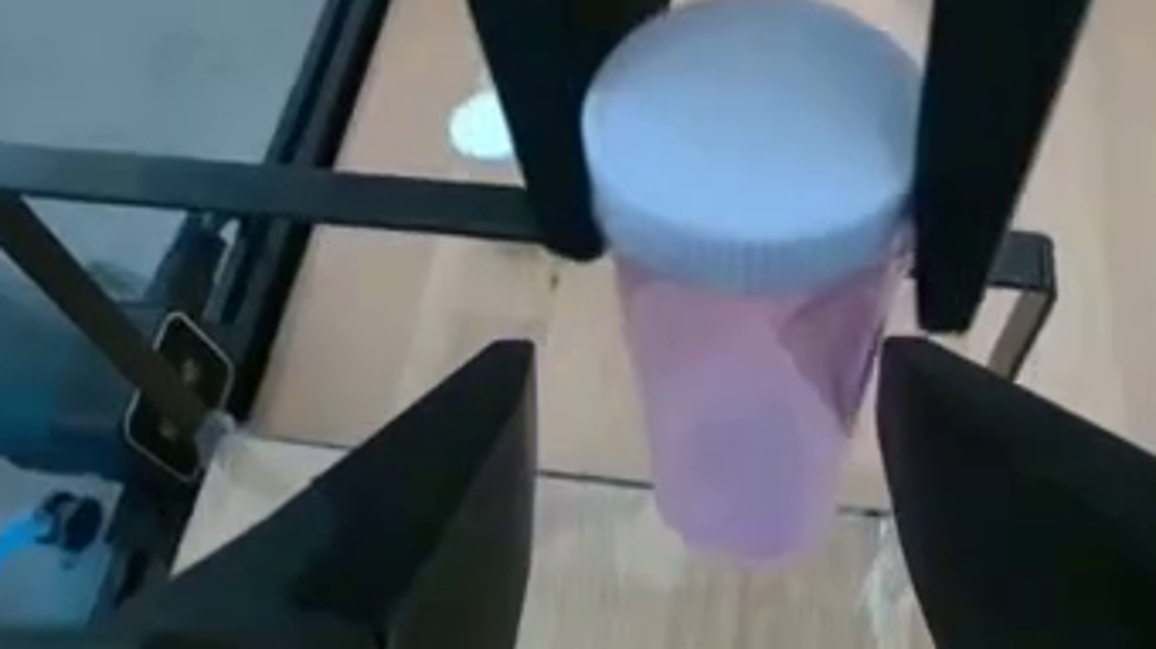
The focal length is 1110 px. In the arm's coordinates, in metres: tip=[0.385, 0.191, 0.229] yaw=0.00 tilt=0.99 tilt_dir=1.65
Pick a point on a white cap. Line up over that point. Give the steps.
White cap: pixel (739, 256)
Where the gripper would land: (727, 388)
Gap right in the picture ≈ 0.002 m
Gap up in the picture ≈ -0.006 m, ignoring height (the point only appears above the landing spot because of the viewpoint)
Picture right, in the arm's axes = (cos(yaw), sin(yaw)) = (cos(0.00), sin(0.00)) = (1.000, 0.000)
Picture up, in the arm's axes = (-sin(yaw), cos(yaw)) = (0.000, 1.000)
Move = gap right · picture right + gap up · picture up = 0.002 · (1.000, 0.000) + (-0.006) · (0.000, 1.000) = (0.002, -0.006) m
New position = tip + move = (0.385, 0.191) + (0.002, -0.006) = (0.387, 0.185) m
Length of the move = √(0.002² + (-0.006)²) = 0.006 m
Lined up before the move (within 0.02 m)? 0.006 < 0.02, so yes
